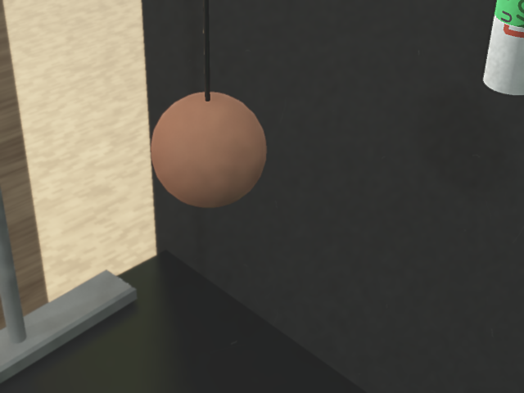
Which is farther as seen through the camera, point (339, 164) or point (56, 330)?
point (56, 330)

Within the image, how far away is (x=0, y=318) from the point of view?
844 millimetres

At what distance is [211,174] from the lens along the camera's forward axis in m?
0.309

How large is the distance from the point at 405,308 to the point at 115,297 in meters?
0.196

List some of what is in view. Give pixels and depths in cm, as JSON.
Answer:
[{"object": "ball", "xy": [208, 150], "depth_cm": 30.6}]

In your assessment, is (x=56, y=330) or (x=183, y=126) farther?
(x=56, y=330)

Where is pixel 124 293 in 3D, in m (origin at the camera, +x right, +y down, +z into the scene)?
(-0.088, 0.062, 0.566)

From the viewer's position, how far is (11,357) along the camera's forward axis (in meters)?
0.515

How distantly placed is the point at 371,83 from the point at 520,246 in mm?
102

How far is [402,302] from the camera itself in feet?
1.512

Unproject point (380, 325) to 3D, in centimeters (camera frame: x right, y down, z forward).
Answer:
(6.4, 7.0, 48.1)

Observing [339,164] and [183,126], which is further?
[339,164]

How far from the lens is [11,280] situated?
1.639 ft

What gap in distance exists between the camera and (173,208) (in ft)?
1.949

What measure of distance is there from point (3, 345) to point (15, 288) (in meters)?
0.042

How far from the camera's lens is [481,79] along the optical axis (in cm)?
37.1

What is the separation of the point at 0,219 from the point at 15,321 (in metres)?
0.072

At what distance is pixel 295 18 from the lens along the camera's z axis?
1.438 ft
